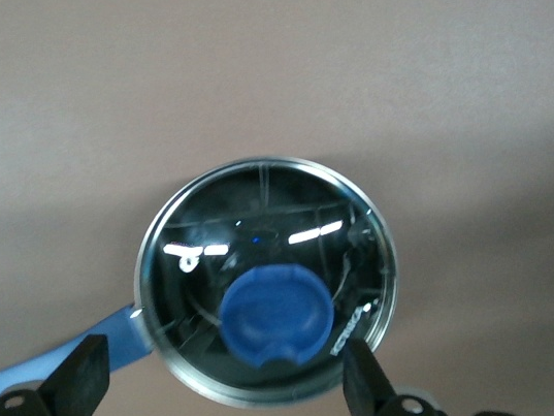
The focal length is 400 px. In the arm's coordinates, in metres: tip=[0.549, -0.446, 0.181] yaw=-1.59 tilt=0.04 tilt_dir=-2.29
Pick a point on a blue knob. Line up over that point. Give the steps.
Blue knob: pixel (279, 314)
Where the gripper would land: (229, 317)
Offset right in the image ~ 0.026 m
Offset up in the image ~ 0.000 m
Image right, in the arm's axes = (cos(yaw), sin(yaw)) = (cos(-1.59), sin(-1.59)) = (-0.019, -1.000)
Image up, in the arm's axes = (-sin(yaw), cos(yaw)) = (1.000, -0.019)
Move = offset right * image right + offset up * image up = 0.026 * (-0.019, -1.000) + 0.000 * (1.000, -0.019) = (0.000, -0.026) m
Goal = tip + move = (0.549, -0.446) + (0.000, -0.026) = (0.549, -0.472) m
Length of the move = sqrt(0.000**2 + (-0.026)**2) = 0.026 m
Lined up already (within 0.02 m)? 0.026 >= 0.02, so no
